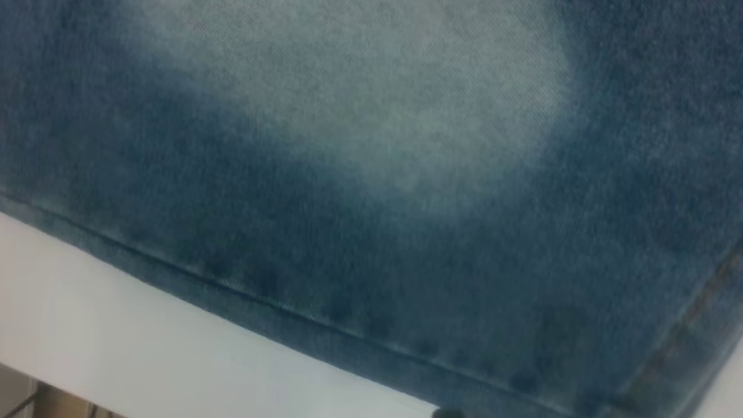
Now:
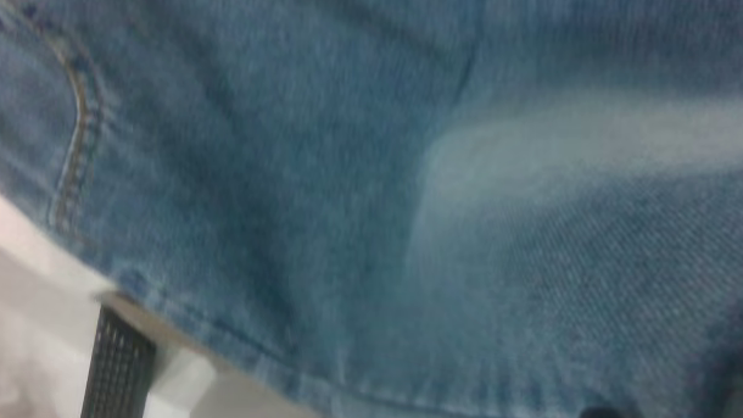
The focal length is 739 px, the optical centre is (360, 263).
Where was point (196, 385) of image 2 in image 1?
out of view
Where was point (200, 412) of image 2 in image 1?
out of view
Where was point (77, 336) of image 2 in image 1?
out of view
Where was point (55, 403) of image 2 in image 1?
out of view
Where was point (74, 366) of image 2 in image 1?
out of view
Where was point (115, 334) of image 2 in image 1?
out of view
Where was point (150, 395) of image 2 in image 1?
out of view
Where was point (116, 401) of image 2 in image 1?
out of view
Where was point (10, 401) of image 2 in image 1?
out of view
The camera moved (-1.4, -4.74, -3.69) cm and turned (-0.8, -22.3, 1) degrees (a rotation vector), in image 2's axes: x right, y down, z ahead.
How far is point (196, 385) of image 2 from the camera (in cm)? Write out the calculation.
Same point in image 1: out of view, so can't triangulate
Estimated depth: about 113.3 cm
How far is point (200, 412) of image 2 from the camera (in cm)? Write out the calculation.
Same point in image 1: out of view, so can't triangulate
Estimated depth: about 111.9 cm
